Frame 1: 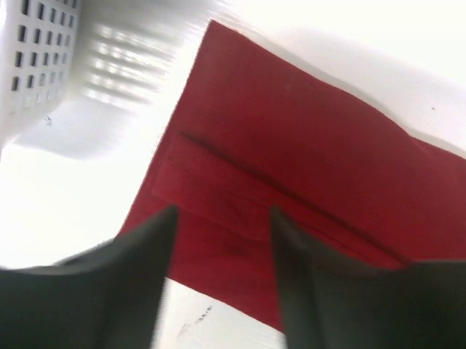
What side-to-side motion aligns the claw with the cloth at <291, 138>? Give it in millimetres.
44 millimetres to the right, roughly.
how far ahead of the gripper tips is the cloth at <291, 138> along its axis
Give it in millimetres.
59 millimetres ahead.
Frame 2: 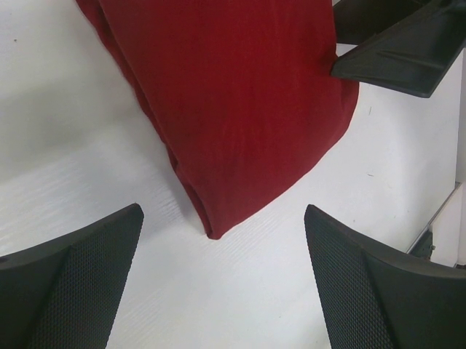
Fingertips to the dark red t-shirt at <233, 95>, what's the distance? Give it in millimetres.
The fingertips are 94 millimetres from the dark red t-shirt at <233, 95>.
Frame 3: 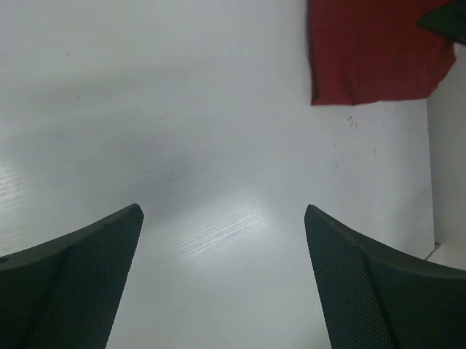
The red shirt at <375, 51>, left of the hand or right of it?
Right for the red shirt at <375, 51>.
